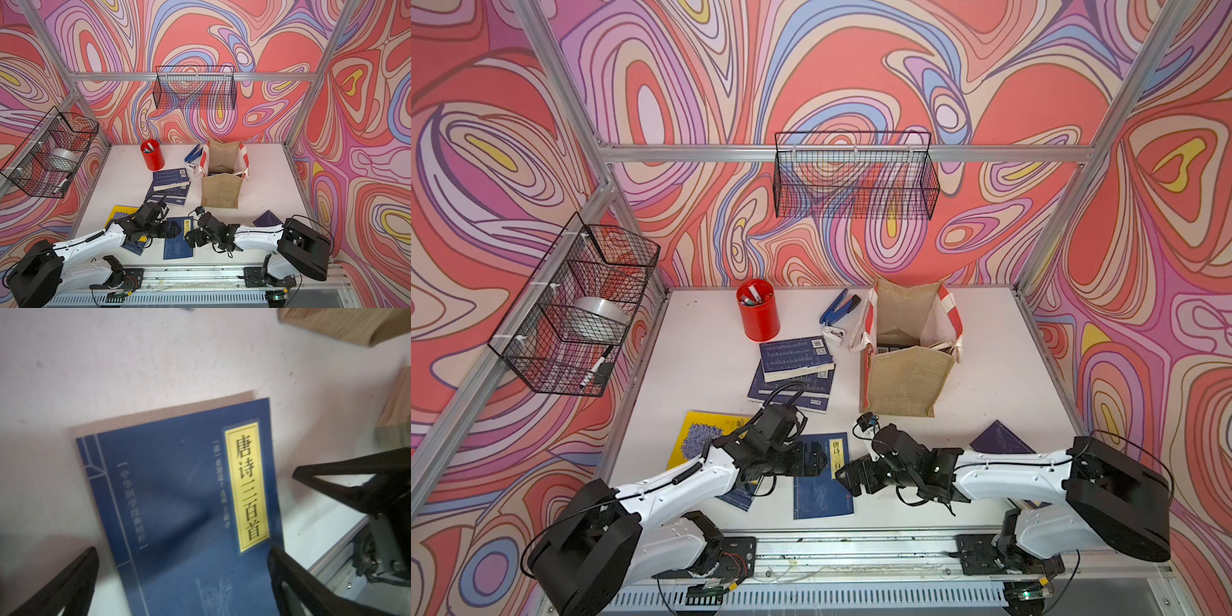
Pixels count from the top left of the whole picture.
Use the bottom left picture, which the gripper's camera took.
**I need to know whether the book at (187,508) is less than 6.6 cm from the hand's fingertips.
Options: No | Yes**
Yes

